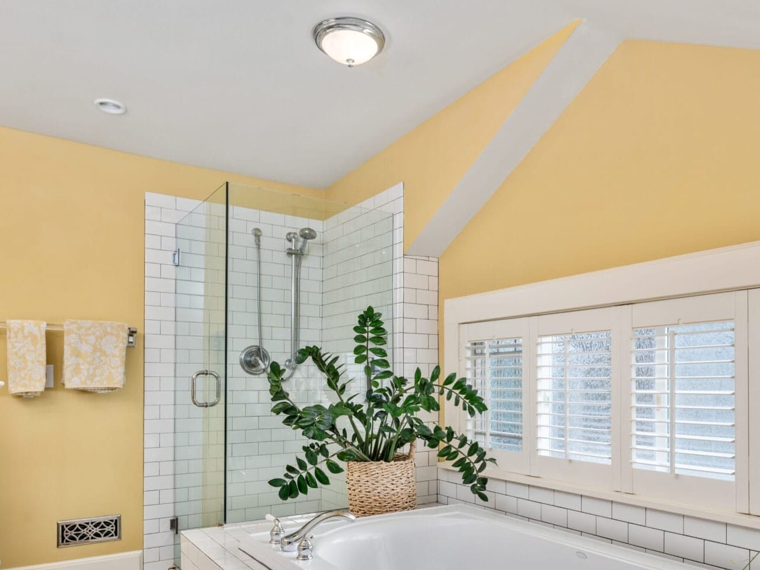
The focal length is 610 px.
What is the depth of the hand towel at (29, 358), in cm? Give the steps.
Endpoints: (26, 320), (25, 396)
Real span ≈ 38.2 cm
Span in the image = sqrt((26 - 25)^2 + (396 - 320)^2) = 76 px
Depth = focal length * real span / span in the image = 610 * 38.2 / 76 = 306.6 cm
